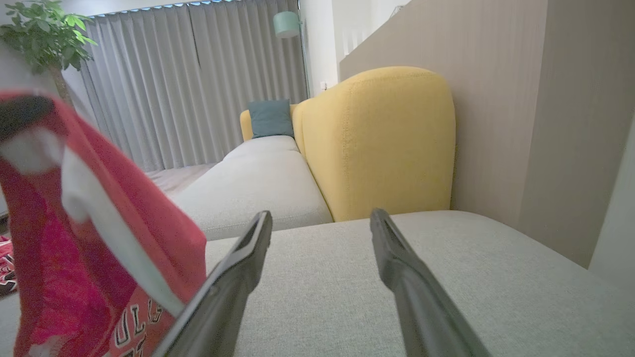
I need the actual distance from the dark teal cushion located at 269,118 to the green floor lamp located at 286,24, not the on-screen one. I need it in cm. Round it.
approximately 117 cm
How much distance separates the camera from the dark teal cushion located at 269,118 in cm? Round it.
approximately 270 cm
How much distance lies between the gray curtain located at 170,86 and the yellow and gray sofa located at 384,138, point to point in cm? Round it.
approximately 377 cm
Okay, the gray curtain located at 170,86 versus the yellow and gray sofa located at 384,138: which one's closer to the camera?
the yellow and gray sofa
